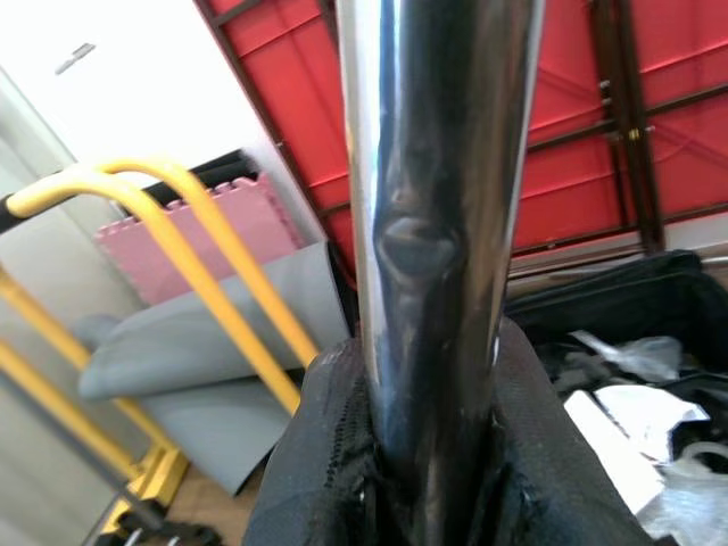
How much farther into the scene does the surface at (143, 214) lie than the surface at (425, 171)? Use a full sentence. Answer: Along the optical axis, the surface at (143, 214) is offset behind the surface at (425, 171) by 67.5 cm.
Please report the distance between the lens and the surface at (315, 171). Use a full sentence. Answer: The image puts the surface at (315, 171) at a depth of 98.8 cm.
Quick one: depth of the surface at (305, 101)? Use a full sentence. Answer: The surface at (305, 101) has a depth from the camera of 90.3 cm.
What's the camera's distance to the surface at (340, 313)? Use a full sentence. Answer: From the lens, the surface at (340, 313) is about 95.7 cm away.
depth of the surface at (555, 101)
Use a full sentence. Answer: The depth of the surface at (555, 101) is 80.0 cm.
Is the surface at (689, 73) more than 40 cm from where the picture was taken? Answer: yep
Length of the straight line joining the surface at (143, 214) and the surface at (305, 101)? Use a full sentence. Answer: Measured in 3D, the distance from the surface at (143, 214) to the surface at (305, 101) is 37.5 cm.
